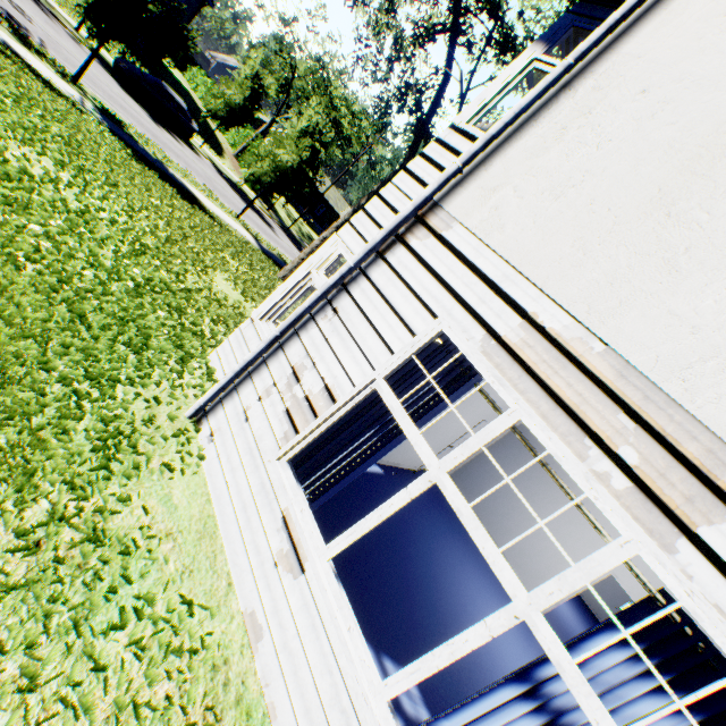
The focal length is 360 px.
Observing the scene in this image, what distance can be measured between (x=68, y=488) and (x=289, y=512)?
1.60m

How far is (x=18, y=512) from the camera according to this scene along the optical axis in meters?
2.25

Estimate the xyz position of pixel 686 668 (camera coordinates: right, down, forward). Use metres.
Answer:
(1.73, 1.63, 1.94)

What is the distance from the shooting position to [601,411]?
2273 mm

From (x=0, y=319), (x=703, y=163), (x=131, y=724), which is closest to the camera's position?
(x=131, y=724)

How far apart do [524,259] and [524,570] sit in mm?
10766

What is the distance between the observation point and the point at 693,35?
2.74 meters

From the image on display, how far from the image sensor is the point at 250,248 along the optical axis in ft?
56.9

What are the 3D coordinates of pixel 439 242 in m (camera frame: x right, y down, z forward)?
(0.69, -1.09, 3.26)

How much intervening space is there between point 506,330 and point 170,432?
3324mm

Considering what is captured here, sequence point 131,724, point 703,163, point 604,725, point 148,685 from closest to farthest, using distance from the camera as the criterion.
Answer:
1. point 604,725
2. point 131,724
3. point 148,685
4. point 703,163

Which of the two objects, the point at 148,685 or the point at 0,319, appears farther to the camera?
the point at 0,319

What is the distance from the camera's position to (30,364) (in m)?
2.93

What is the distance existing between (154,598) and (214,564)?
0.68m

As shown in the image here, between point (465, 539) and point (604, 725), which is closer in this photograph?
point (604, 725)

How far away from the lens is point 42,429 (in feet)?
8.79

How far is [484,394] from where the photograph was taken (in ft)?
9.66

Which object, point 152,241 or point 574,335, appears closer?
point 574,335

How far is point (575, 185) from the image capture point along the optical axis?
111 inches

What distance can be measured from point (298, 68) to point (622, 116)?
123 ft

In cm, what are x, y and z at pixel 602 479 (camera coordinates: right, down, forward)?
(143, 69, 216)

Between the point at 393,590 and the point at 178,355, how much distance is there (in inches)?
170

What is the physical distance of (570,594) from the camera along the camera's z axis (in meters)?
9.80
